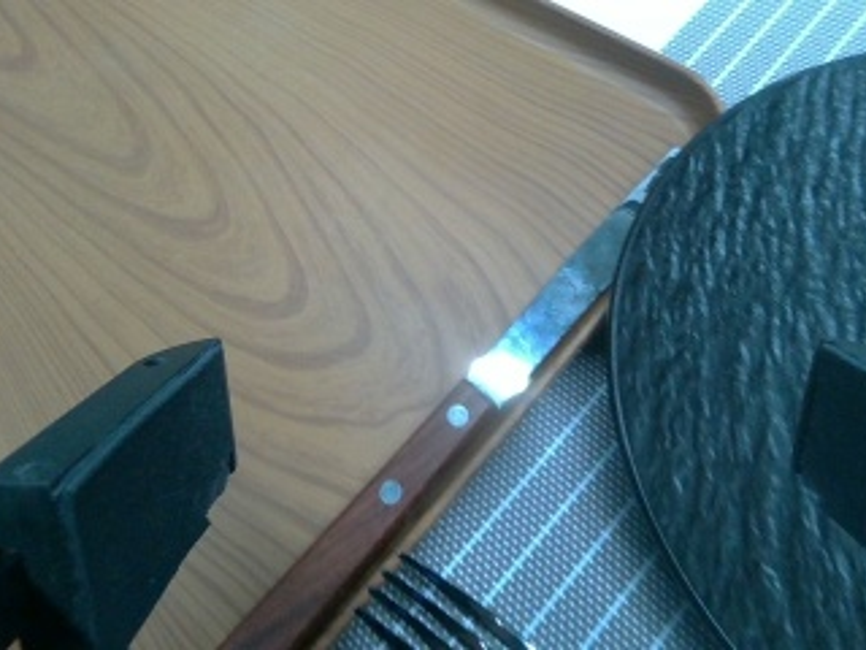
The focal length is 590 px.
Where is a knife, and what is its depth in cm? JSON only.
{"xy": [290, 616], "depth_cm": 14.7}
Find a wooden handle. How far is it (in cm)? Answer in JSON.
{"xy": [320, 583], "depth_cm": 14.9}
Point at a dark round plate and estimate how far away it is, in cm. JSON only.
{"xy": [834, 226], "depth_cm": 16.9}
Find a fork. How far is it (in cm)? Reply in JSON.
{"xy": [420, 610], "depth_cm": 15.5}
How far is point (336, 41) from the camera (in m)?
0.238
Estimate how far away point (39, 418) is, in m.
0.189
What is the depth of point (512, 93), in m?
0.218
